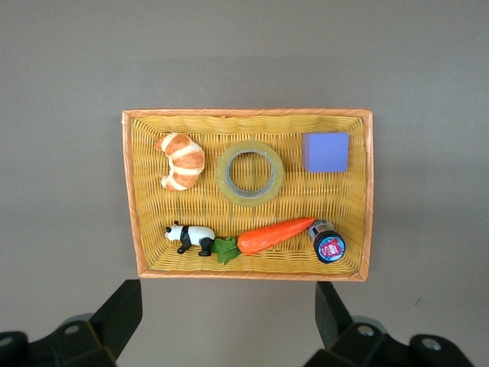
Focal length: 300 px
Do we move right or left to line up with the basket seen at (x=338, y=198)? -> right
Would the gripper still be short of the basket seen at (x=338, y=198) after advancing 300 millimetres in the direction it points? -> yes
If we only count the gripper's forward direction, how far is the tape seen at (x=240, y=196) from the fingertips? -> 33 centimetres
